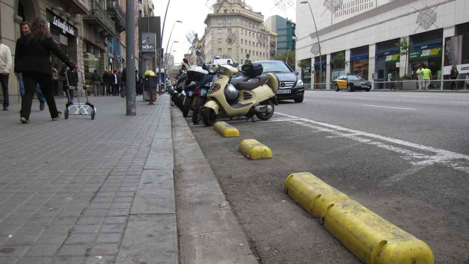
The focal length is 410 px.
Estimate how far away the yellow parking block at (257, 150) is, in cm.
489.8
